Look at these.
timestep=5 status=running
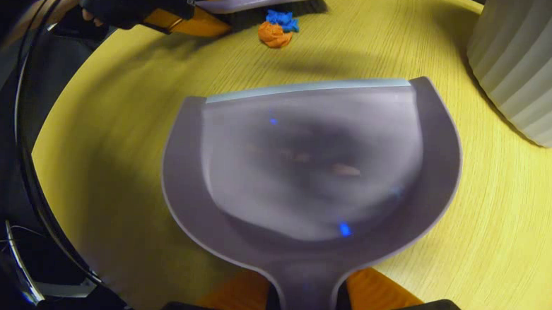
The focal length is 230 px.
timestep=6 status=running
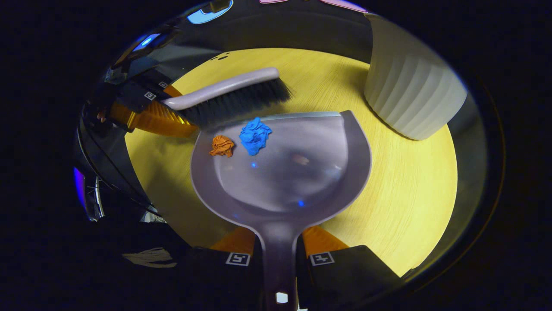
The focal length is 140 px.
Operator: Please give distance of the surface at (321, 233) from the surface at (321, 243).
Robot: 1.7 cm
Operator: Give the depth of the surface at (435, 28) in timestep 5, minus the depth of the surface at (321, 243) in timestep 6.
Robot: 11.5 cm
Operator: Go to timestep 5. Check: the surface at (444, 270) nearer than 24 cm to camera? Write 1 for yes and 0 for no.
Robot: 1
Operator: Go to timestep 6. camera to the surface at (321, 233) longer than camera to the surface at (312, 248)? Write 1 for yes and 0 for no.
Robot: 1
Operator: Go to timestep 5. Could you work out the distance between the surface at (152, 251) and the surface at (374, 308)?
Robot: 19.7 cm
